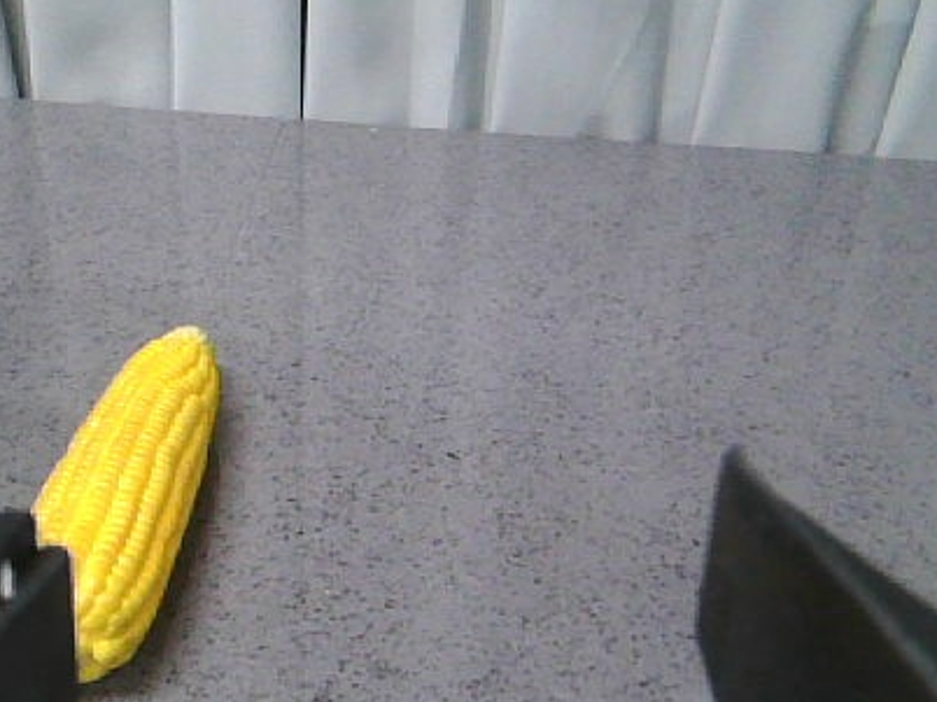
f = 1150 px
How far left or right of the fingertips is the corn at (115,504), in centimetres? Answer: Left 8.4 cm
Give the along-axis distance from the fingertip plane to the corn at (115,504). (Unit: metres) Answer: 0.225 m
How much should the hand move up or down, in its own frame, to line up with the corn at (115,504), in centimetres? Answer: Down 13.2 cm
